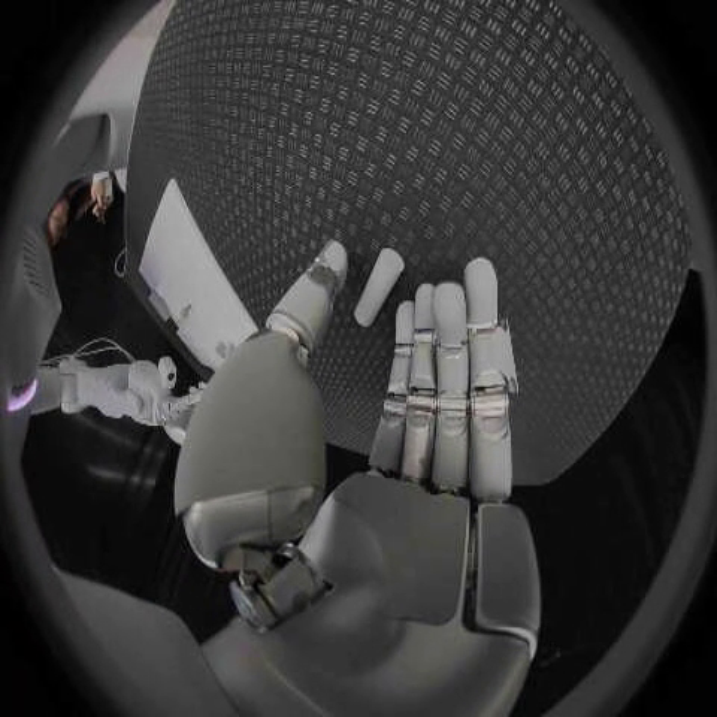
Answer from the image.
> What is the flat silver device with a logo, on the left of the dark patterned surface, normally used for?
It is normally used for computing tasks such as typing, browsing and running programs.
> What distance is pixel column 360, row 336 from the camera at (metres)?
0.188 m
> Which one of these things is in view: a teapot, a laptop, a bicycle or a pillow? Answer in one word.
Laptop
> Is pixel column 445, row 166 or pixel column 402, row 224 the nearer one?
pixel column 445, row 166
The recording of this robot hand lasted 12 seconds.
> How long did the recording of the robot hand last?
12 seconds
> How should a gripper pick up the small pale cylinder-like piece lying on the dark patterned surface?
Pinch it gently across its narrow sides so that it doesn't roll or slip.
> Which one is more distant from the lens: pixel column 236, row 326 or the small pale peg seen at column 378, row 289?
pixel column 236, row 326
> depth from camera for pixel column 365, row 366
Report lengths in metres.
0.216 m
